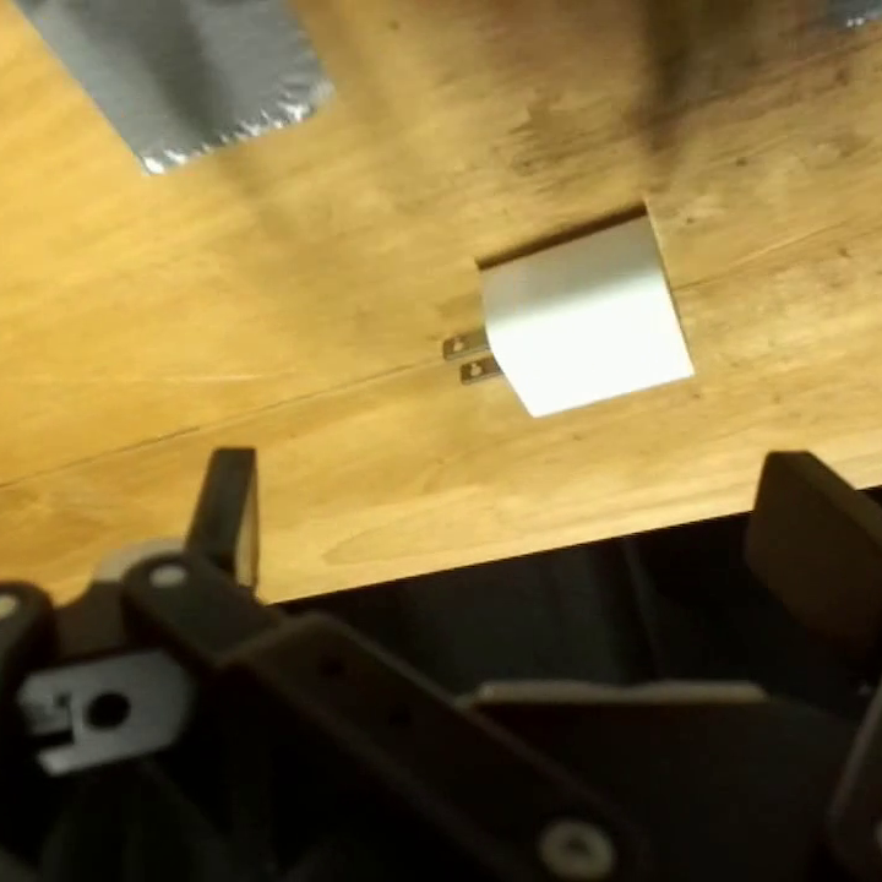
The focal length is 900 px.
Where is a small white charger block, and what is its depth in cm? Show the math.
Pixel: (584, 335)
Edge pixels: (489, 347), (670, 294)
Apparent span = √((670 − 489)² + (347 − 294)²) = 189 px
Real span ≈ 4.2 cm
Depth = focal length × real span ÷ apparent span = 900 × 4.2 ÷ 189 = 20.0 cm
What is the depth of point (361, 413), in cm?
28.5
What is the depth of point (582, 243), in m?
0.218
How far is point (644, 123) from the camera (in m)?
0.190
